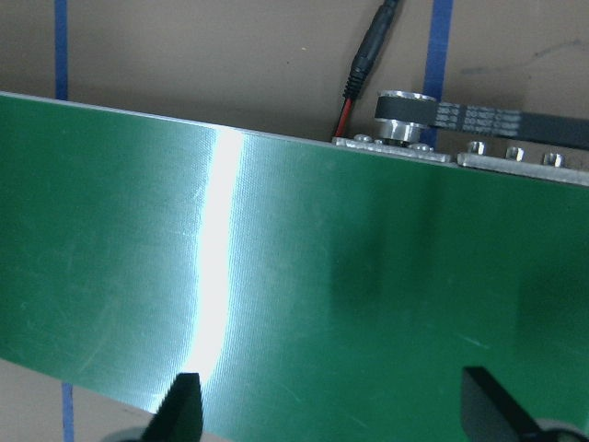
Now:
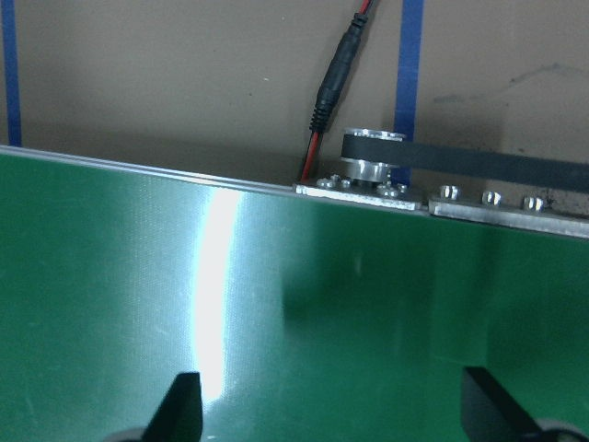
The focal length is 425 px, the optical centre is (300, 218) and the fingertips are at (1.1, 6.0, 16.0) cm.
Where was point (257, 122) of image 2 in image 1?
[293, 89]
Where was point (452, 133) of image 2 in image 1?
[477, 102]
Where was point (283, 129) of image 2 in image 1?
[318, 96]
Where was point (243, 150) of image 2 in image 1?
[278, 115]
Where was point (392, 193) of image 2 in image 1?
[423, 148]
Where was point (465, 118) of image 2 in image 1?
[490, 88]
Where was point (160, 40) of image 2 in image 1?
[204, 10]
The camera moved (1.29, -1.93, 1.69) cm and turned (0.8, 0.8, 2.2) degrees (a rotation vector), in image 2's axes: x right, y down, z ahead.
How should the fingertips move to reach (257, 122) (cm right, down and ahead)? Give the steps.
Match in image 1: (293, 89)
Lens distortion: small
Without the rotation = (293, 89) rotated by (-0.8, -0.8, -2.2) degrees = (282, 96)
Disparity in y = 96 - 122 = -26 px
Pixels from centre = 96 - 218 = -122 px
Depth = (focal length * move down - pixels from centre * move ahead) / disparity = (425 * (-1.93) - (-122) * 1.69) / (-26) = (-820.25 - (-206.18)) / (-26) = -614.07 / (-26) = 23.6 cm
Right of the camera = (x - centre x) * depth / focal length = (257 - 300) * 23.6 / 425 = -2.4 cm
Down from the camera = (y - centre y) * depth / focal length = (122 - 218) * 23.6 / 425 = -5.3 cm
From the fingertips = (right, down, depth) - fingertips = (-2.4, -5.3, 23.6) - (1.1, 6.0, 16.0) = (-3.5, -11.3, 7.6) cm
Would closing now pinch that exact spot? no
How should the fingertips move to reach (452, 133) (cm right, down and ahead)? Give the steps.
Match in image 1: (477, 102)
Lens distortion: small
Without the rotation = (477, 102) rotated by (-0.8, -0.8, -2.2) degrees = (465, 102)
Disparity in y = 102 - 133 = -31 px
Pixels from centre = 102 - 218 = -116 px
Depth = (focal length * move down - pixels from centre * move ahead) / disparity = (425 * (-1.93) - (-116) * 1.69) / (-31) = (-820.25 - (-196.04)) / (-31) = -624.21 / (-31) = 20.1 cm
Right of the camera = (x - centre x) * depth / focal length = (452 - 300) * 20.1 / 425 = 7.2 cm
Down from the camera = (y - centre y) * depth / focal length = (133 - 218) * 20.1 / 425 = -4.0 cm
From the fingertips = (right, down, depth) - fingertips = (7.2, -4.0, 20.1) - (1.1, 6.0, 16.0) = (6.1, -10.0, 4.1) cm
Would closing now pinch that exact spot? no
